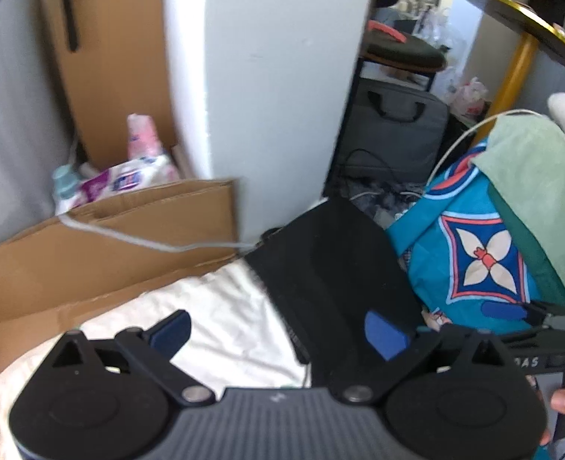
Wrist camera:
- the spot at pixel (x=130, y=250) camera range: 423 mm
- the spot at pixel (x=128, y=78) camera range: 462 mm
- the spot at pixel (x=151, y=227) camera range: 393 mm
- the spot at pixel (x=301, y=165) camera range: 475 mm
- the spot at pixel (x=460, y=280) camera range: 403 mm
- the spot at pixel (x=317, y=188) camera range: 545 mm
